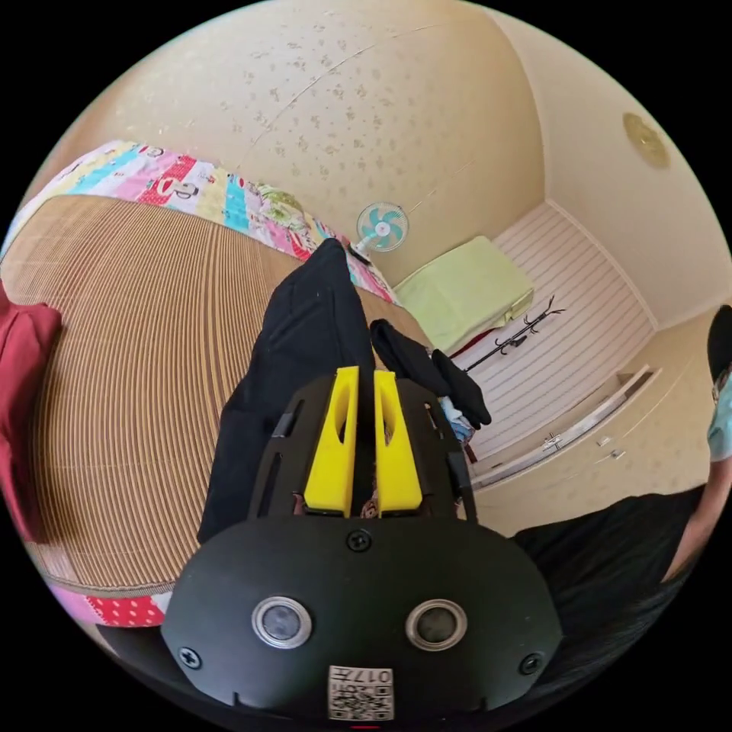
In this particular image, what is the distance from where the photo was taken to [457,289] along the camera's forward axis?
2109 millimetres

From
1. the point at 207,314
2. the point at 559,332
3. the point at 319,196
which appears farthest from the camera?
the point at 559,332

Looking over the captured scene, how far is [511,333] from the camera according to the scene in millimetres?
2194

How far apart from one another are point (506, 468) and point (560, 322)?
1.730 metres

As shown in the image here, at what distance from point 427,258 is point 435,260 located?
0.427 ft

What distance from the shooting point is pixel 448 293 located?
7.043 ft

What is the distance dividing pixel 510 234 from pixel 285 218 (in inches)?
107.29

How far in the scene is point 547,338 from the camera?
1.933 m

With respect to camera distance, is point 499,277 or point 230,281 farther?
point 499,277

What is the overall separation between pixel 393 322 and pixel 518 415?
2.092 m

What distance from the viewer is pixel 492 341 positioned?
7.664 feet

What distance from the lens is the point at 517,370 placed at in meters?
2.177

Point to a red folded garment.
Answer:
(20, 396)

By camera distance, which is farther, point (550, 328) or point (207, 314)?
point (550, 328)

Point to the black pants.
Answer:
(309,335)

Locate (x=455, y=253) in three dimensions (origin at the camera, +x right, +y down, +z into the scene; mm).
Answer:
(961, -1367, 2105)

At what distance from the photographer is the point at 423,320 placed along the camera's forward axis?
2.269 metres

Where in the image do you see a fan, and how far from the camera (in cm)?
(382,226), 132.4 cm

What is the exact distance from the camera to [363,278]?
4.003 ft

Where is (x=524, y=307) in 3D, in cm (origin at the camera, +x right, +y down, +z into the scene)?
(176.8, -76.1, 203.1)
